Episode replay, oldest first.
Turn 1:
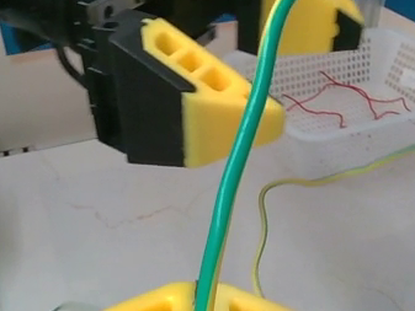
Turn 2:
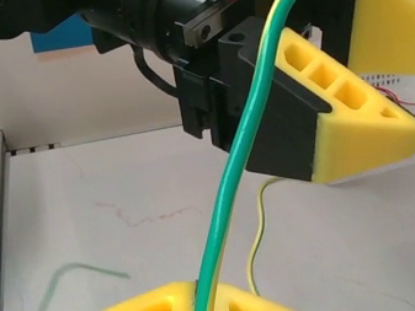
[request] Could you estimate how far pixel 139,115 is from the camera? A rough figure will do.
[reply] about 84 cm
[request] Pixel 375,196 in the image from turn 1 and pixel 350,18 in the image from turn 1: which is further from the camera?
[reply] pixel 375,196 in the image from turn 1
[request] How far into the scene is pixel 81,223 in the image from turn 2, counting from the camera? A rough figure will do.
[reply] about 61 cm
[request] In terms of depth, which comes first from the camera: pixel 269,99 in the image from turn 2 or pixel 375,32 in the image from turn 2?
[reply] pixel 269,99 in the image from turn 2
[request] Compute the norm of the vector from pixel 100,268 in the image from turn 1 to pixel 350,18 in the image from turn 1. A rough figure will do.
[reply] about 42 cm
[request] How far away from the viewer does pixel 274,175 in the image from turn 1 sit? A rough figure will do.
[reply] about 69 cm
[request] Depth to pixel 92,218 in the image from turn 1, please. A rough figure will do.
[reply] about 61 cm
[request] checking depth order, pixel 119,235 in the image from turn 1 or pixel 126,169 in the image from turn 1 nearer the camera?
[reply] pixel 119,235 in the image from turn 1
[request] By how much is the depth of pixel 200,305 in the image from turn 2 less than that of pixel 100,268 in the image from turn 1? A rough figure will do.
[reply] 47 cm
